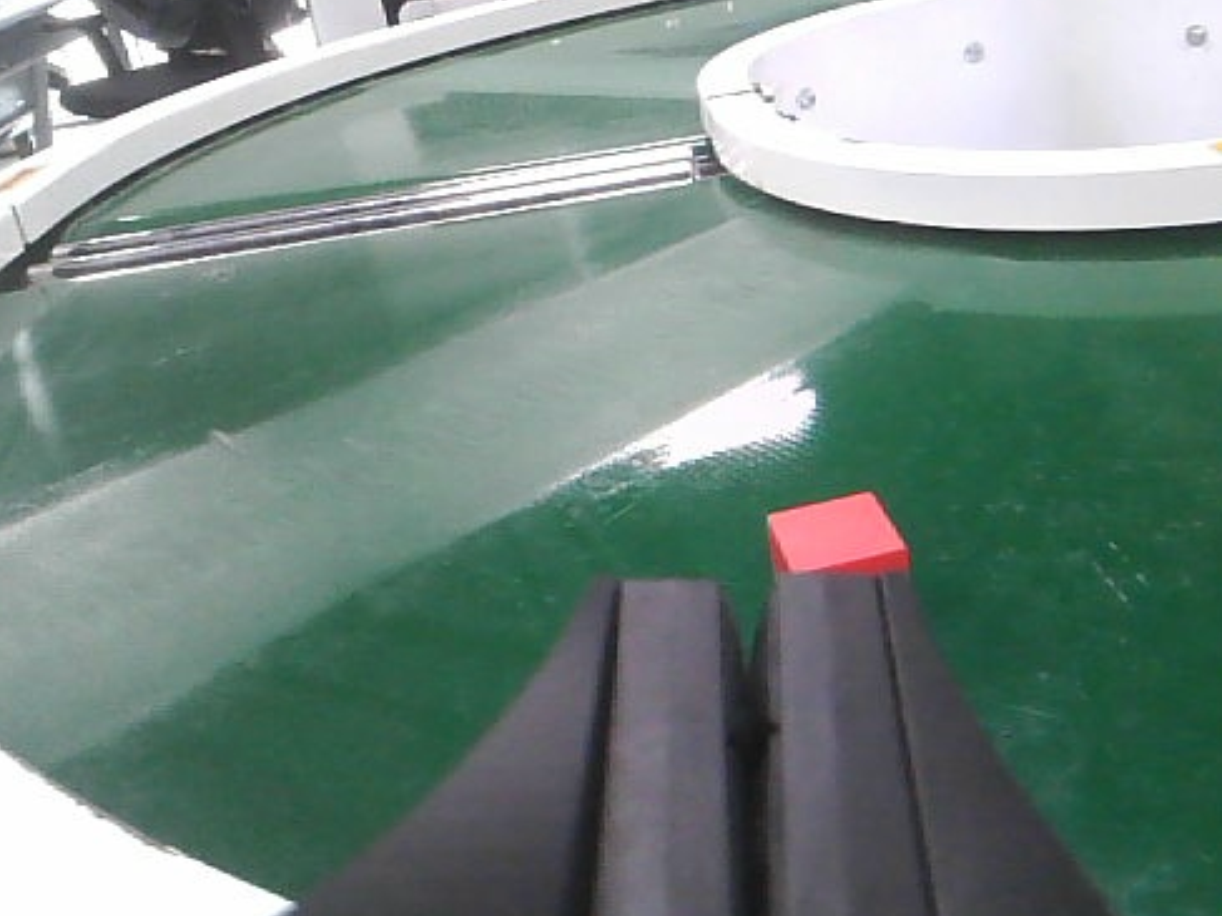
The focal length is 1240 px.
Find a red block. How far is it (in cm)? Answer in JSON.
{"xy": [844, 533], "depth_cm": 37.3}
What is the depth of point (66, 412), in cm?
63.0
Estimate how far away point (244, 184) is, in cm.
102.2
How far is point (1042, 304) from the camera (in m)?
0.59
